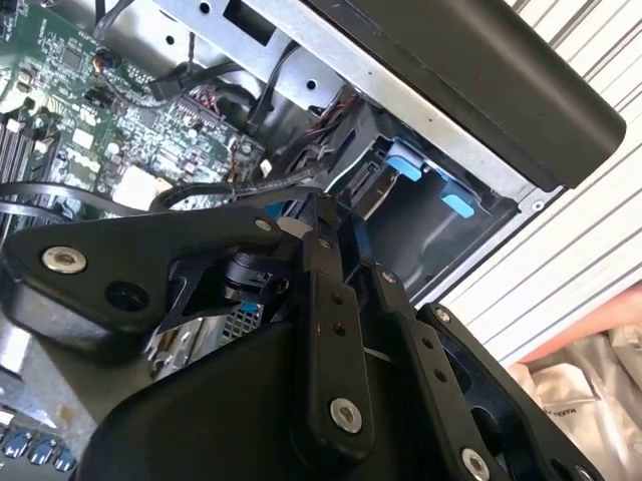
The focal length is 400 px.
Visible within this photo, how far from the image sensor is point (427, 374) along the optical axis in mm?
81

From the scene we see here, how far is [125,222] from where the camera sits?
0.272 feet

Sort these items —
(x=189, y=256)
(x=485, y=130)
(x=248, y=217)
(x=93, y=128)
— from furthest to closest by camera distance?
(x=93, y=128) > (x=485, y=130) > (x=248, y=217) > (x=189, y=256)

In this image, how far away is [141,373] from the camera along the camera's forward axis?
68mm

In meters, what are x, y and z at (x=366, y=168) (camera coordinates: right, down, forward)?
(0.021, -0.032, 0.177)

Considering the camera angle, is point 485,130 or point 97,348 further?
point 485,130

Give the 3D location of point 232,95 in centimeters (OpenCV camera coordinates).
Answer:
(-6.1, -10.0, 27.5)

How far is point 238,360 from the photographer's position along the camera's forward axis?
0.239ft

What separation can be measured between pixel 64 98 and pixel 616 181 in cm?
44.8

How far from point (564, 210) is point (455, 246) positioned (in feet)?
0.726

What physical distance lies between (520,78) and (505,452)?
0.388 feet

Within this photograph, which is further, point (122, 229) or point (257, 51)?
point (257, 51)

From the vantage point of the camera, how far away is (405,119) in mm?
145

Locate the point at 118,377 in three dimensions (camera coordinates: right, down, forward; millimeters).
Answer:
(-33, 23, 65)

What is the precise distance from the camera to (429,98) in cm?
14.1

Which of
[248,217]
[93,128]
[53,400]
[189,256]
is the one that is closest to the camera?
[53,400]

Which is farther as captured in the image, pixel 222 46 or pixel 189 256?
pixel 222 46

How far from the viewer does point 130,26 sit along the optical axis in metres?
0.271

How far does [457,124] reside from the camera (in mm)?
146

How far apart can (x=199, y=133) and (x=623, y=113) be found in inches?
13.00

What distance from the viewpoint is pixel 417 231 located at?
0.237 metres

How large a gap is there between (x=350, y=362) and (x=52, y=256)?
56 millimetres

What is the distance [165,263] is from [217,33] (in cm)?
15.6
